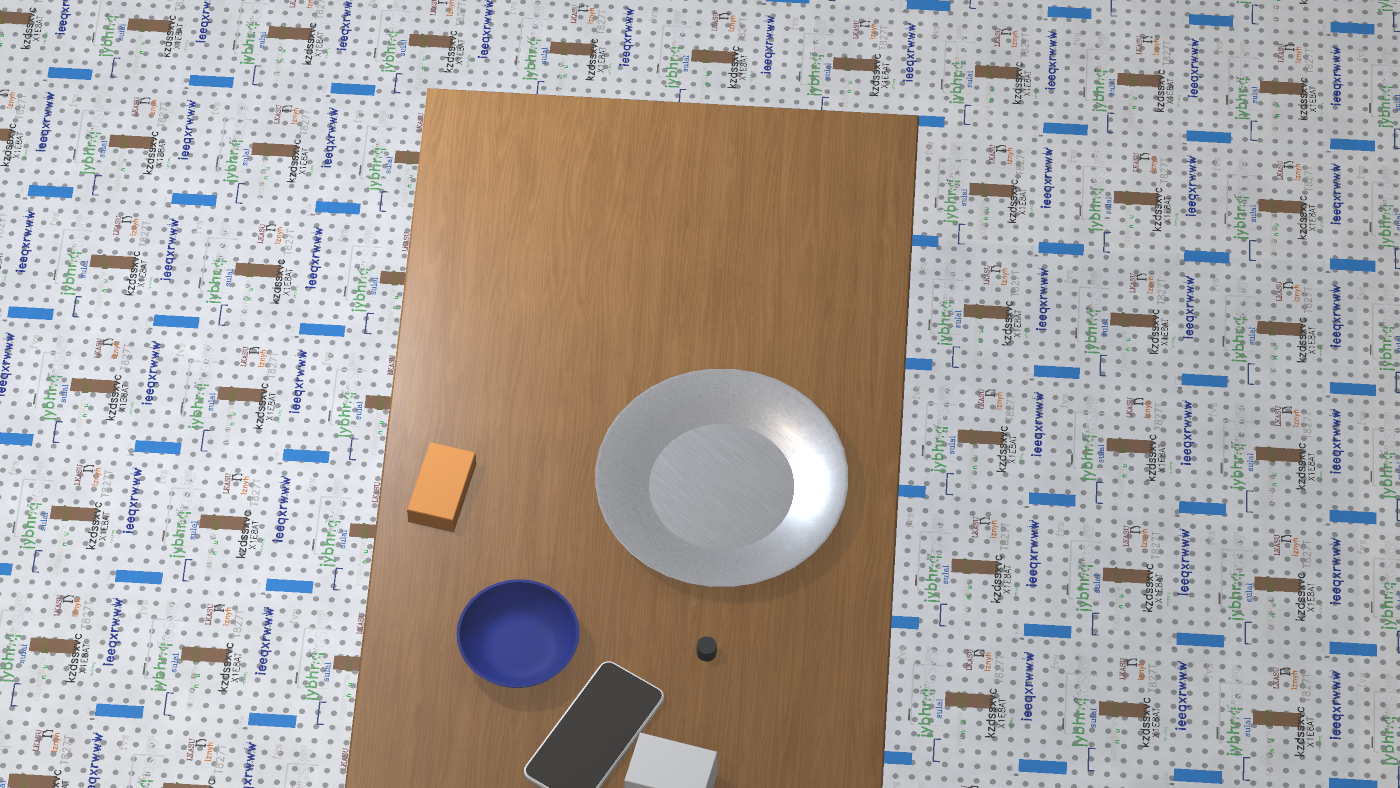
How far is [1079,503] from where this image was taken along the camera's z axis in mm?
5649

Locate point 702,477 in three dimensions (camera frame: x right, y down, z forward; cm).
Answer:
(0.2, 8.3, 490.6)

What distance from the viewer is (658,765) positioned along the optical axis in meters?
4.69

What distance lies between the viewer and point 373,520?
5.64 meters

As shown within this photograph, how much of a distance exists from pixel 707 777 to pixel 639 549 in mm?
275

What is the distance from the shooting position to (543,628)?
4.82 metres

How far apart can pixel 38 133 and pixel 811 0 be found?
953 millimetres

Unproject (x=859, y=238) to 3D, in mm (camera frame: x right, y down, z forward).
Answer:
(164, -160, 5060)

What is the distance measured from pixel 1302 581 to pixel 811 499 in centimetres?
91.9

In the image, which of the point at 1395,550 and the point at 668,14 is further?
the point at 668,14

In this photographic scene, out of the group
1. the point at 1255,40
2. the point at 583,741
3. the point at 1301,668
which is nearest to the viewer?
the point at 583,741

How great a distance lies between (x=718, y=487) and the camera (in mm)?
4900

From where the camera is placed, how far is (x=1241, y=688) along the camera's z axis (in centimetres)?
552.3

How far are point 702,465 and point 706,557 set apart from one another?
0.11 m

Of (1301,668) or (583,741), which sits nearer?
(583,741)

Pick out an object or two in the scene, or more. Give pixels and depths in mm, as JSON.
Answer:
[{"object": "bowl", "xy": [518, 633], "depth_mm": 4814}, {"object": "phone", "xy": [595, 730], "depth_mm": 4754}]

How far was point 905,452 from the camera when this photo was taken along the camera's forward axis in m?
5.68

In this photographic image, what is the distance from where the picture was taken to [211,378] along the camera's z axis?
225.89 inches
